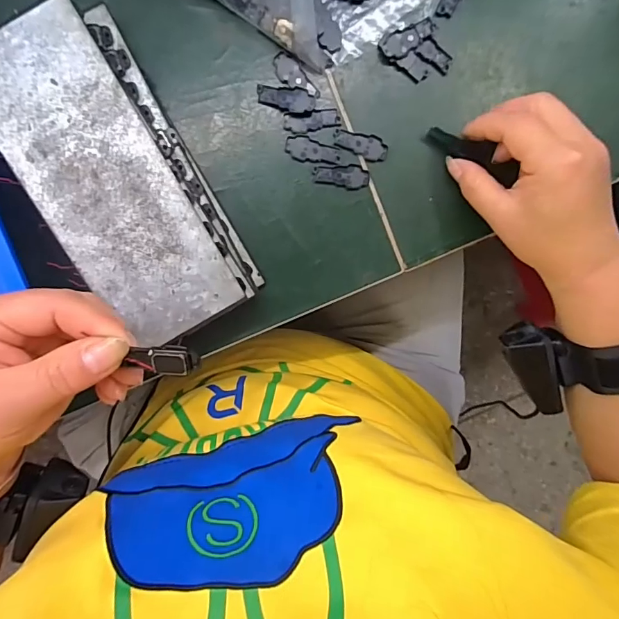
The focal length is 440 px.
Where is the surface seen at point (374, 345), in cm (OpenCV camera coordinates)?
(7.4, 4.2, 50.3)

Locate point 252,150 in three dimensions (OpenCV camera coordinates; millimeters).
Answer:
(-39, -109, 303)

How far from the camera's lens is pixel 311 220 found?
310 millimetres

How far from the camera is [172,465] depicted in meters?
0.27

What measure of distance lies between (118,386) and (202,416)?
0.413ft

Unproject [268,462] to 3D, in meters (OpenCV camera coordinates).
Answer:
(-0.025, 0.093, 0.266)

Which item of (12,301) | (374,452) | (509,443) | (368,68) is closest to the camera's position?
(12,301)

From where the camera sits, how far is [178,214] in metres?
0.27

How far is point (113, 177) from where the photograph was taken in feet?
0.86

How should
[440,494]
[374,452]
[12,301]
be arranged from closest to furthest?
[12,301], [440,494], [374,452]

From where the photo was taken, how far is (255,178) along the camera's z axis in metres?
0.30

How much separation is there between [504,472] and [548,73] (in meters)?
1.13

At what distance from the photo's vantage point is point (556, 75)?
0.31 metres

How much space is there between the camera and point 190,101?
0.966 ft

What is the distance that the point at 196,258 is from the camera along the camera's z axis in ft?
0.89

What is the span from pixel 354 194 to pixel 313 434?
16.7cm

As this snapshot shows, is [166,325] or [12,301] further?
[166,325]

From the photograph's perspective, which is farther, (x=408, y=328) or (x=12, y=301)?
(x=408, y=328)

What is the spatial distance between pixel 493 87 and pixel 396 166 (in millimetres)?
88

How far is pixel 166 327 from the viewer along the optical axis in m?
0.28

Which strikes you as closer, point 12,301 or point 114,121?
point 12,301

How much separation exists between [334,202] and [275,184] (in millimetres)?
43

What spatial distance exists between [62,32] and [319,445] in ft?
0.92
